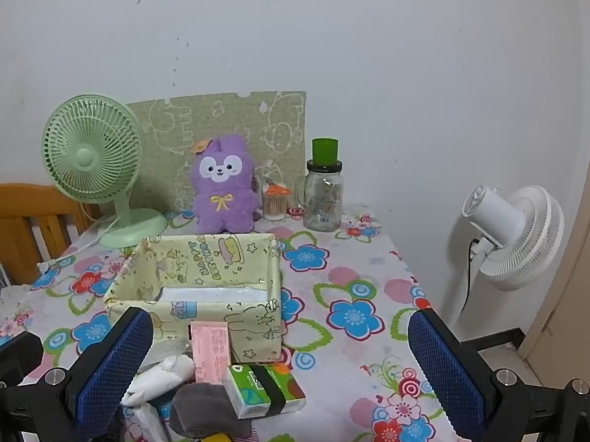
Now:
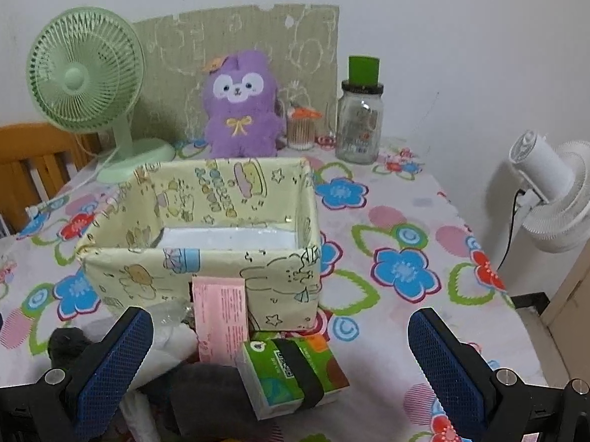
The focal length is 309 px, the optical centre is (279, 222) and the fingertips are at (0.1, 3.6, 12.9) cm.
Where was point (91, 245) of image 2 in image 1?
[115, 298]
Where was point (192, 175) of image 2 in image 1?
[186, 246]
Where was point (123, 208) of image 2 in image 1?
[134, 271]
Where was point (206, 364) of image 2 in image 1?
[201, 383]
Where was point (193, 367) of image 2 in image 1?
[191, 385]
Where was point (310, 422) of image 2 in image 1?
[279, 426]
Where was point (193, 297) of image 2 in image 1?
[192, 336]
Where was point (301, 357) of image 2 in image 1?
[269, 376]
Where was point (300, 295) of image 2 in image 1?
[267, 334]
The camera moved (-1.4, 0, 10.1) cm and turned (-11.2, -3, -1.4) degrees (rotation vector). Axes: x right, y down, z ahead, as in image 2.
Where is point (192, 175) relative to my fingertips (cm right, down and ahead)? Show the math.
In image 1: (186, 246)
Lens distortion: too large to triangulate
Depth ≈ 33.2 cm
Right of the camera ≈ -9.8 cm
Down from the camera ≈ -5.3 cm
From the fingertips = (right, down, depth) − fingertips = (-9.8, -5.3, 33.2) − (0.1, 3.6, 12.9) = (-9.9, -8.9, 20.3) cm
Between the fingers? no
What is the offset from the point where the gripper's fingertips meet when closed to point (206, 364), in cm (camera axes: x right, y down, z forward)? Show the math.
In image 1: (201, 383)
Lens distortion: too large to triangulate
Depth ≈ 20.5 cm
Right of the camera ≈ -5.4 cm
Down from the camera ≈ 10.4 cm
From the fingertips = (right, down, depth) − fingertips = (-5.4, 10.4, 20.5) − (0.1, 3.6, 12.9) = (-5.5, 6.8, 7.6) cm
Between the fingers? no
